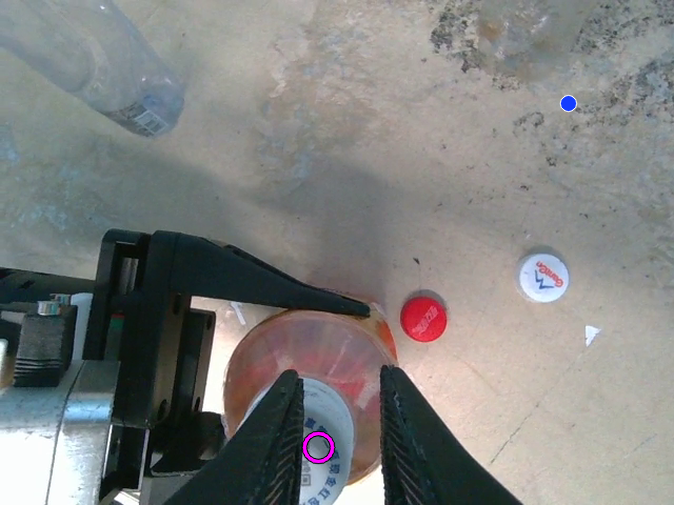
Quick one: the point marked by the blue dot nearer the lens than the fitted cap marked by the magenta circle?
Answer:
No.
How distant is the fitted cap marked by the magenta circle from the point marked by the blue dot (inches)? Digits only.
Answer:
11.5
